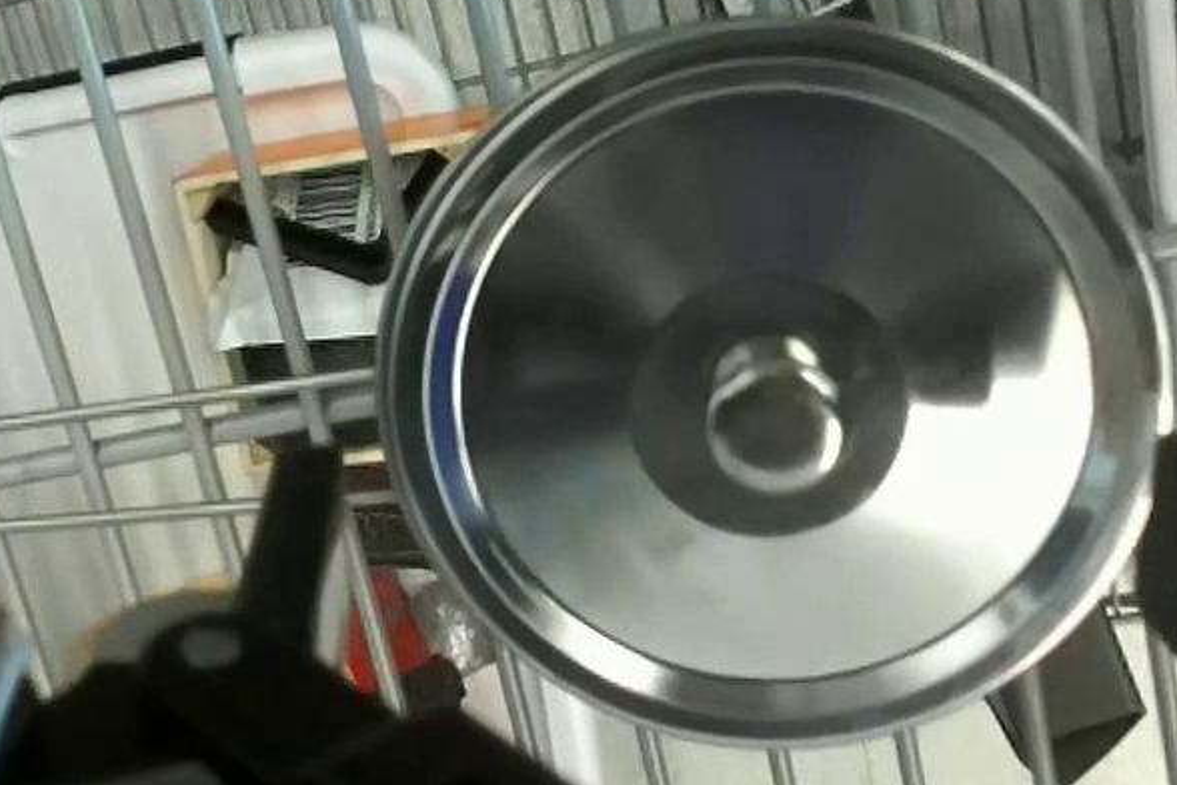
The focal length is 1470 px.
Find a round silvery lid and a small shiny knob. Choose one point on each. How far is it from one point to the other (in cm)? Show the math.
Round silvery lid: at (591, 559), depth ≈ 21.8 cm
Small shiny knob: at (777, 413), depth ≈ 20.8 cm
Offset in the image plane ≈ 3.4 cm
Depth offset = 21.8 - 20.8 = 1.0 cm
Total distance = sqrt(offset in the image plane^2 + depth offset^2) = sqrt(3.4^2 + 1.0^2) = 3.5 cm
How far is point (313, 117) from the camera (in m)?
0.644
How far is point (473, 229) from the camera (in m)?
0.209
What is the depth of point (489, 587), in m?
0.221
